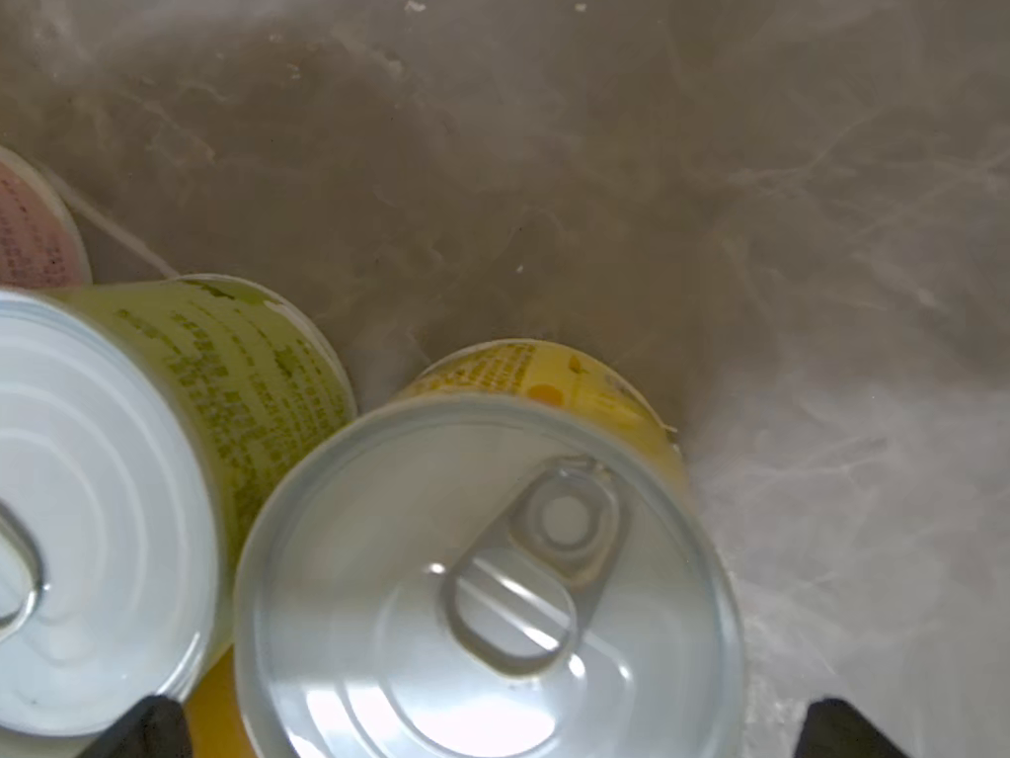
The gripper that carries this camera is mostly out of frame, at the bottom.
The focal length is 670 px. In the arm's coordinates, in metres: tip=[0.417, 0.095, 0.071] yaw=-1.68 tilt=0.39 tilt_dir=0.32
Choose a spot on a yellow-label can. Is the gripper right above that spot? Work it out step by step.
Yellow-label can: at (488, 649)
Spot straight below the gripper: (490, 705)
Gap right in the picture ≈ -0.001 m
Gap up in the picture ≈ 0.009 m
Picture right, in the arm's axes = (cos(yaw), sin(yaw)) = (cos(-1.68), sin(-1.68)) = (-0.109, -0.994)
Picture up, in the arm's axes = (-sin(yaw), cos(yaw)) = (0.994, -0.109)
Move = gap right × picture right + gap up × picture up = -0.001 × (-0.109, -0.994) + 0.009 × (0.994, -0.109) = (0.009, 0.000) m
Target = tip + move = (0.417, 0.095) + (0.009, 0.000) = (0.426, 0.095) m
Length of the move = √(0.009² + 0.000²) = 0.009 m
Lined up (within 0.02 m)? 0.009 < 0.02, so yes
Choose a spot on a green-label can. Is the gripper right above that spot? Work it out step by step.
Green-label can: at (4, 496)
Spot straight below the gripper: (490, 705)
Gap right in the picture ≈ -0.082 m
Gap up in the picture ≈ 0.026 m
Picture right, in the arm's axes = (cos(yaw), sin(yaw)) = (cos(-1.68), sin(-1.68)) = (-0.109, -0.994)
Picture up, in the arm's axes = (-sin(yaw), cos(yaw)) = (0.994, -0.109)
Move = gap right × picture right + gap up × picture up = -0.082 × (-0.109, -0.994) + 0.026 × (0.994, -0.109) = (0.035, 0.079) m
Target = tip + move = (0.417, 0.095) + (0.035, 0.079) = (0.452, 0.174) m
Length of the move = √(0.035² + 0.079²) = 0.086 m
Lined up (within 0.02 m)? 0.086 ≥ 0.02, so no
